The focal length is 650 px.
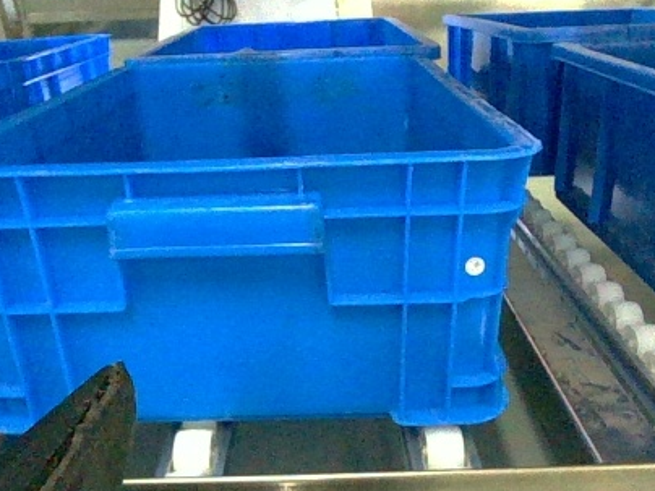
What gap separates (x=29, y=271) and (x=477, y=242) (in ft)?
0.771

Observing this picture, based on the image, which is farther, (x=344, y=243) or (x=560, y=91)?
(x=560, y=91)

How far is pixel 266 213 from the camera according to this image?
310mm

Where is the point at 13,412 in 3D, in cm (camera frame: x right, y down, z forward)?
(-18.8, 10.0, 37.9)

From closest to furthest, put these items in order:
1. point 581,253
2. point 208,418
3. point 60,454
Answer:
1. point 60,454
2. point 208,418
3. point 581,253

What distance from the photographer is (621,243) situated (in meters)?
0.597

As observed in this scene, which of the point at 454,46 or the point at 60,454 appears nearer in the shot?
the point at 60,454

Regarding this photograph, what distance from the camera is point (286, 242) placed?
31.4 centimetres

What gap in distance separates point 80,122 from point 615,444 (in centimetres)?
47.3

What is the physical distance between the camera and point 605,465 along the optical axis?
1.079ft

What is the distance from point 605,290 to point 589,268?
4.2cm

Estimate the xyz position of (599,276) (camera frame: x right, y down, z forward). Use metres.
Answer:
(0.248, 0.029, 0.597)

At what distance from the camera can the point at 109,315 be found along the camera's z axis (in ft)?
1.145

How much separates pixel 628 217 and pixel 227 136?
414 mm

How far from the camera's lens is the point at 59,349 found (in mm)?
353

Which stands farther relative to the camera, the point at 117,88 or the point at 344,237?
the point at 117,88

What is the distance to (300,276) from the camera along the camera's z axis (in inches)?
13.38

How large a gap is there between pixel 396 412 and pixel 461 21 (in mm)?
762

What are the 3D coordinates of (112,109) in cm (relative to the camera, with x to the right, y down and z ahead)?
(-21.3, -13.5, 64.3)

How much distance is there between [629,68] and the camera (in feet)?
1.829

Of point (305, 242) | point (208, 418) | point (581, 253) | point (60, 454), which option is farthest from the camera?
point (581, 253)

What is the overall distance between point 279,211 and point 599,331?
33.9 cm

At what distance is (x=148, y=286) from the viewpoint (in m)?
0.341
